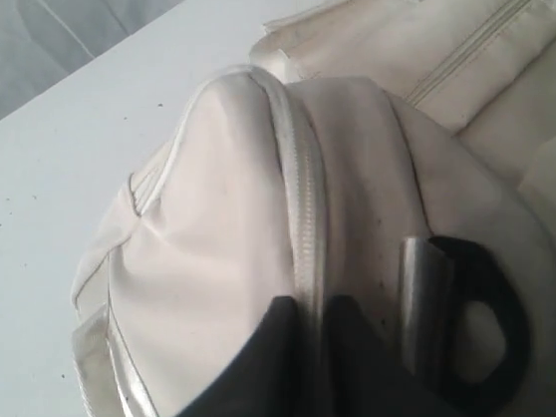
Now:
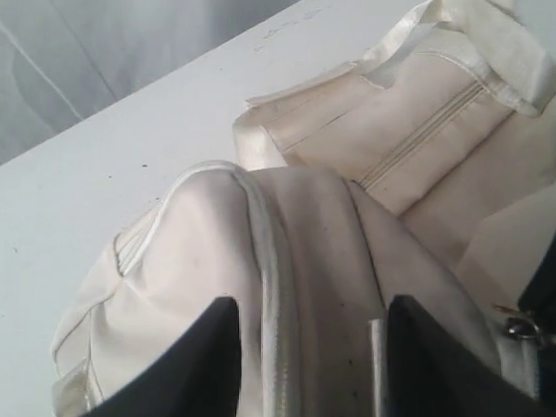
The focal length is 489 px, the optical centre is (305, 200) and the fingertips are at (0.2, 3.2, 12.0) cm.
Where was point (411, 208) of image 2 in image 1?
[453, 137]
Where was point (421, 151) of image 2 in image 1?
[465, 71]
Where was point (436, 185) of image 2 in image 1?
[482, 111]
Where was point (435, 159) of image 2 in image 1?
[481, 80]
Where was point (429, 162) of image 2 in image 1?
[474, 84]
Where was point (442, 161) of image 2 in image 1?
[489, 82]
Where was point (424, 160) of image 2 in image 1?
[469, 81]
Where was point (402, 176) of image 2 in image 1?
[442, 101]
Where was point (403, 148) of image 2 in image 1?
[443, 69]
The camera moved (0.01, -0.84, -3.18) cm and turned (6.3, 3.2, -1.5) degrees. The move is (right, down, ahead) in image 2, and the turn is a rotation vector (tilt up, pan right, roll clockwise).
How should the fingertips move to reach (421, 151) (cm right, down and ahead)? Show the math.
Match in image 1: (465, 71)
Lens distortion: small, but there's too little parallax to triangulate reliably
Depth ≈ 36.3 cm
Right of the camera = (x - centre x) × depth / focal length = (421 - 305) × 36.3 / 489 = 8.6 cm
Down from the camera = (y - centre y) × depth / focal length = (151 - 200) × 36.3 / 489 = -3.6 cm
From the fingertips = (right, down, depth) - fingertips = (8.6, -3.6, 36.3) - (0.2, 3.2, 12.0) = (8.4, -6.8, 24.3) cm
Would closing now pinch that exact spot? no
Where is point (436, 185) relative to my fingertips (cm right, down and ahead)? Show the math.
Match in image 1: (482, 111)
Lens distortion: small, but there's too little parallax to triangulate reliably
Depth ≈ 35.3 cm
Right of the camera = (x - centre x) × depth / focal length = (436 - 305) × 35.3 / 489 = 9.5 cm
Down from the camera = (y - centre y) × depth / focal length = (185 - 200) × 35.3 / 489 = -1.1 cm
From the fingertips = (right, down, depth) - fingertips = (9.5, -1.1, 35.3) - (0.2, 3.2, 12.0) = (9.3, -4.3, 23.3) cm
Would closing now pinch that exact spot? no
